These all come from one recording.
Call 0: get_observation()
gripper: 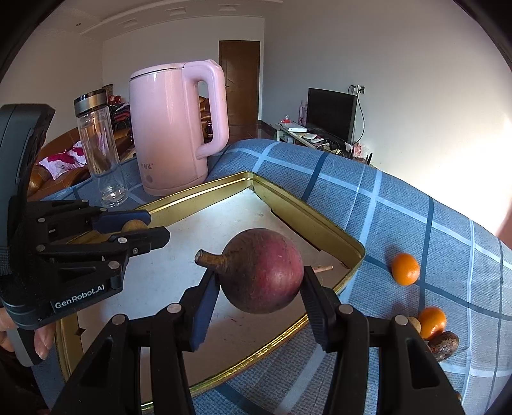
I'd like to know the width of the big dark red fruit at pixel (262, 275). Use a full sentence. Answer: In reality, the big dark red fruit at pixel (262, 275) is 4.4 centimeters wide.
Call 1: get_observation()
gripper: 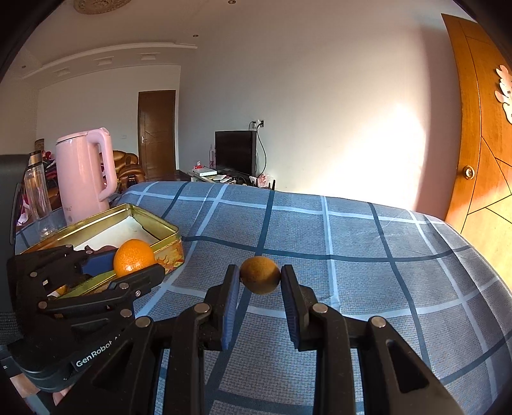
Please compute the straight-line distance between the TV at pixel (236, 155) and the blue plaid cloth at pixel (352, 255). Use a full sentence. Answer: The blue plaid cloth at pixel (352, 255) lies at a distance from the TV at pixel (236, 155) of about 185.0 centimeters.
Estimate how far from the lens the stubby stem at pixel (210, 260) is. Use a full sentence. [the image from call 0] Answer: The stubby stem at pixel (210, 260) has a depth from the camera of 9.2 centimeters.
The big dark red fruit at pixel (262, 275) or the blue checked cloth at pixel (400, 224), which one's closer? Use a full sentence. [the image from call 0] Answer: For the blue checked cloth at pixel (400, 224) versus the big dark red fruit at pixel (262, 275), closer to the camera is the big dark red fruit.
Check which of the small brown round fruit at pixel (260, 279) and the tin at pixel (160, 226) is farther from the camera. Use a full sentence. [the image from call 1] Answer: Between the small brown round fruit at pixel (260, 279) and the tin at pixel (160, 226), the more distant from the lens is the tin.
